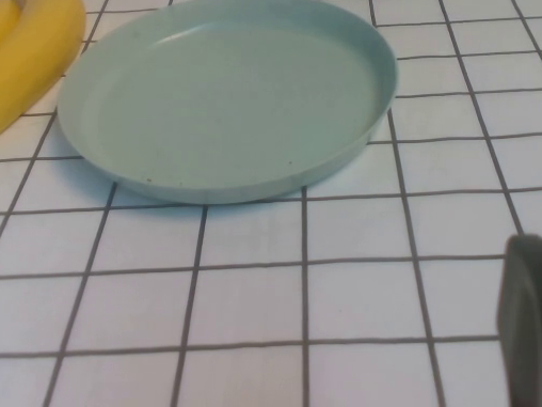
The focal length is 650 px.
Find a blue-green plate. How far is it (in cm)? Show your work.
Pixel: (225, 99)
Edges: (62, 127), (395, 71)
Span in pixels = √((395 - 62)² + (127 - 71)²) = 338 px
Physical span ≈ 19.4 cm
Distance = focal length × physical span / span in pixels = 650 × 19.4 / 338 = 37.3 cm
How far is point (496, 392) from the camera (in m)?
0.245
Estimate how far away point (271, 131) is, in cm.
37.1
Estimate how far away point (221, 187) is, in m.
0.314
